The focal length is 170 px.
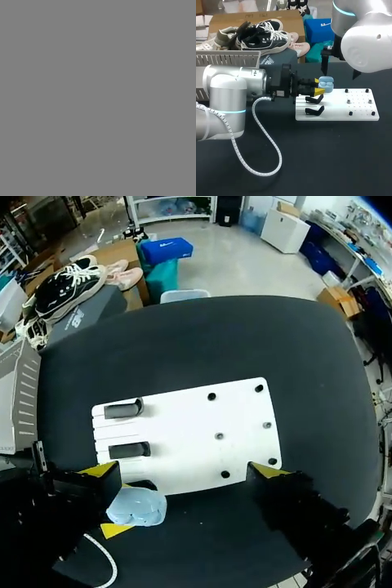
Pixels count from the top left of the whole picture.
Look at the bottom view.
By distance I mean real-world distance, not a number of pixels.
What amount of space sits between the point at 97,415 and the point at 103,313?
40.3 centimetres

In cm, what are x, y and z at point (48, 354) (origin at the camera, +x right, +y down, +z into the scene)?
(-34.3, -9.5, 28.8)

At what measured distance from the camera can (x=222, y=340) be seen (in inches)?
11.83

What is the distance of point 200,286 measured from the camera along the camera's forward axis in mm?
1278

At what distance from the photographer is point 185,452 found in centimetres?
24.5

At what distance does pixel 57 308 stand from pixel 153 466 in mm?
593

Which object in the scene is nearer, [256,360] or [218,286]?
[256,360]

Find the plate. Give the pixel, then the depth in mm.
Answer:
(197, 433), 252 mm

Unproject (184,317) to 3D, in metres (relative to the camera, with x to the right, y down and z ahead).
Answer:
(-0.021, -0.145, 0.311)

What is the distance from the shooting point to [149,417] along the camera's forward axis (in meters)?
0.256

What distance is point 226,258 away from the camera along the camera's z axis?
4.666 ft

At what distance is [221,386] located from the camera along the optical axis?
0.888 ft

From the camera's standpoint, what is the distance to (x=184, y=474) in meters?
0.237

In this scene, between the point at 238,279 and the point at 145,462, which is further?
the point at 238,279

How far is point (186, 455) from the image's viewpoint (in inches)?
9.61

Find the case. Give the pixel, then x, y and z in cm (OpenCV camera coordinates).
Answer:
(135, 508), at (-4.0, 8.0, 9.4)

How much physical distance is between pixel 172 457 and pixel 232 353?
0.659ft

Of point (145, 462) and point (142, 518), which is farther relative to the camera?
point (145, 462)
